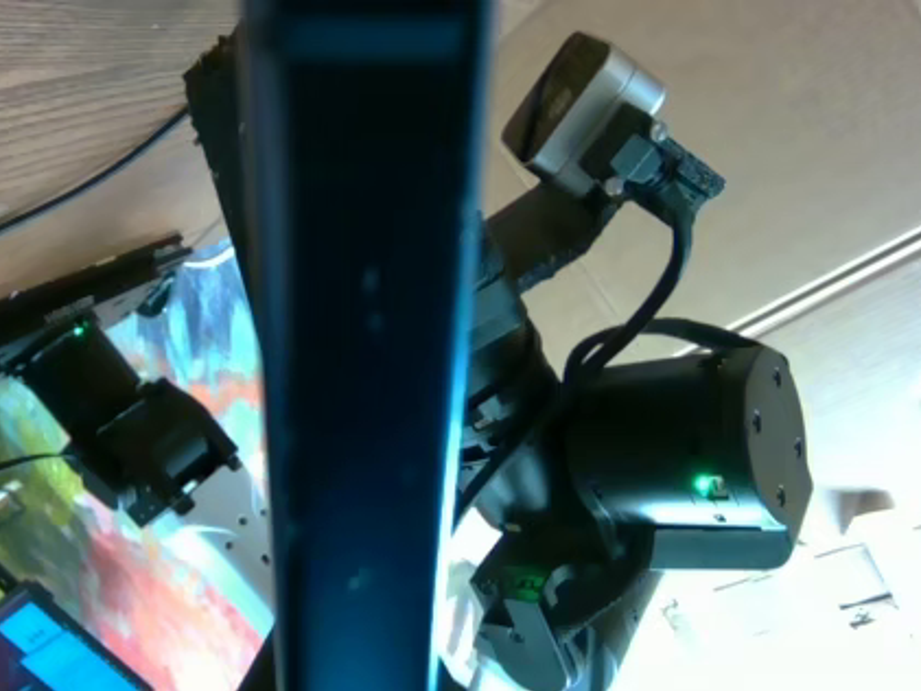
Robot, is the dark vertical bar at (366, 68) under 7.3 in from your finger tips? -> yes
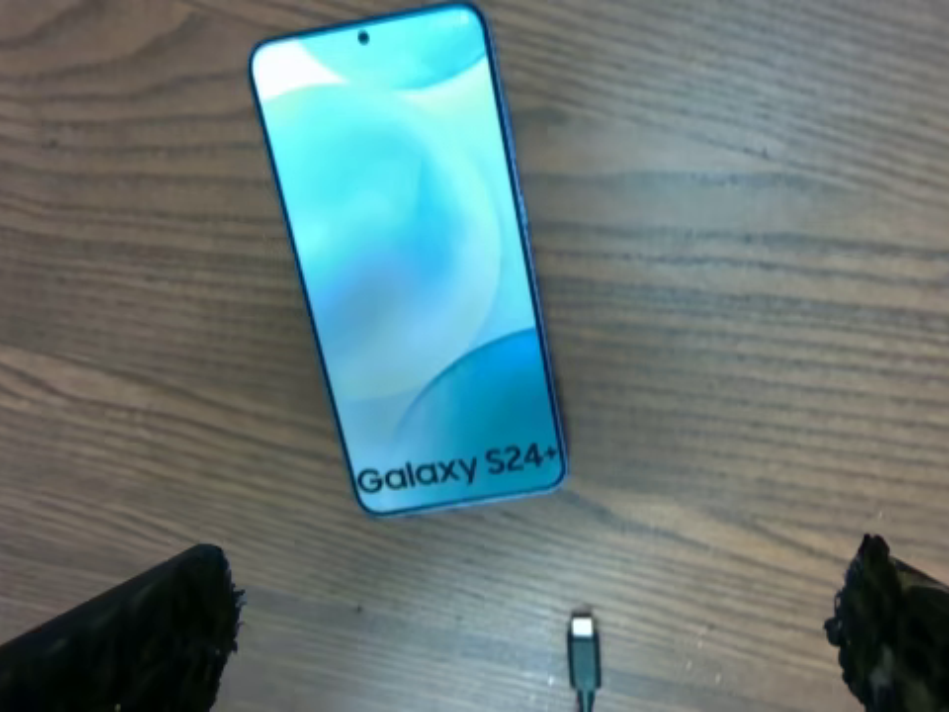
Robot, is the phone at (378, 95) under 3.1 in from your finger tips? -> no
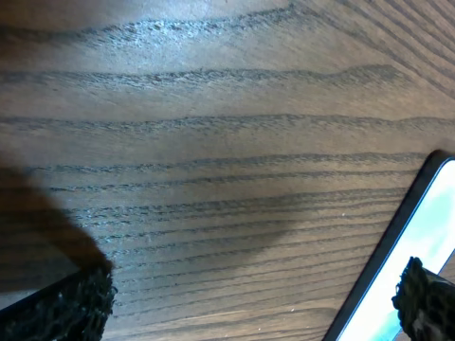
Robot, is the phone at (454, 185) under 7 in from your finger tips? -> yes
